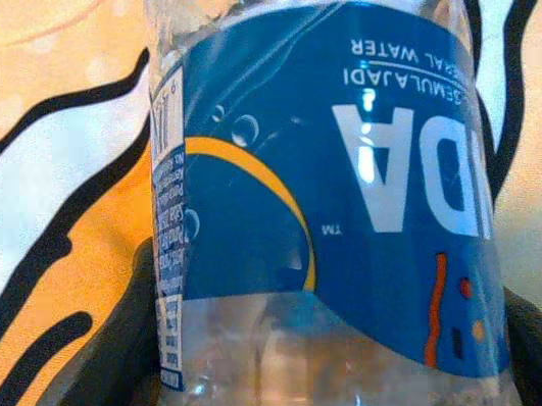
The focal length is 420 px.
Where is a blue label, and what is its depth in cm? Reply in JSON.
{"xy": [343, 194], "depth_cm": 6.0}
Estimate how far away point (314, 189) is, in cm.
6.0
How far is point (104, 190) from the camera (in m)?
0.110
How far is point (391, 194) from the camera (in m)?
0.060
